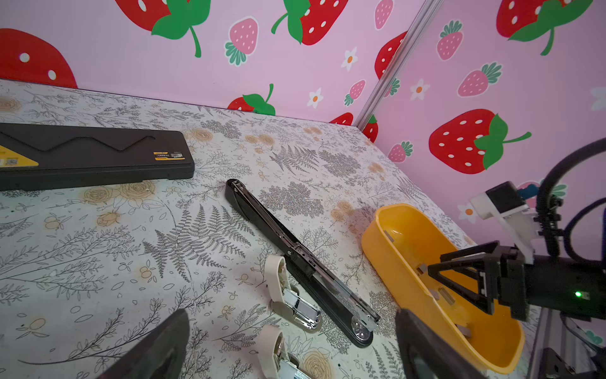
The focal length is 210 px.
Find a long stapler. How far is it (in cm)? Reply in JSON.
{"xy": [346, 308], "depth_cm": 28.4}
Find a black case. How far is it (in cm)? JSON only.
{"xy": [80, 155], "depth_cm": 26.6}
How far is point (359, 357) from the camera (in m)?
0.26
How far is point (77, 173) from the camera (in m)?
0.25
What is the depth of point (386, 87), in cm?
79.2
